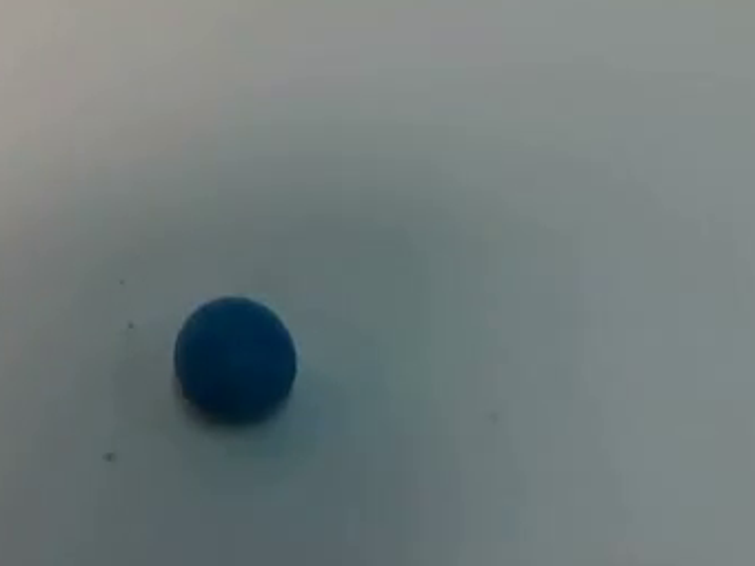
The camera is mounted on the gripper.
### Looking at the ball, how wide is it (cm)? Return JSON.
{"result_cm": 4.2}

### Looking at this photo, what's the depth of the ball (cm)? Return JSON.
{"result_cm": 45.3}

